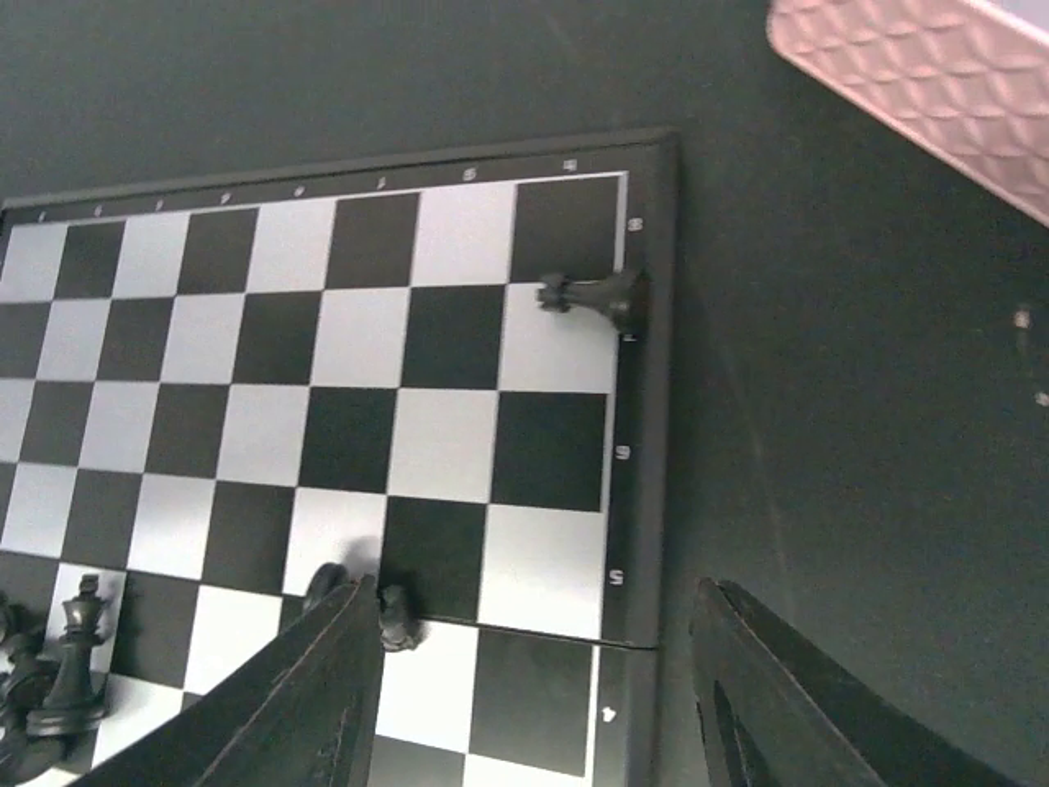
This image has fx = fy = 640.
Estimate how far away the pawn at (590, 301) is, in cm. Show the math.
True size ≈ 2.9 cm
Edge pixels: (540, 301), (648, 301)
Size in pixels = 648 - 540 = 108 px
Depth = focal length · true size / size in pixels = 640 · 2.9 / 108 = 17.2 cm
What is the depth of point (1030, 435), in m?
0.15
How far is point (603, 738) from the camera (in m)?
0.16
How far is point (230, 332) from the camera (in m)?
0.22
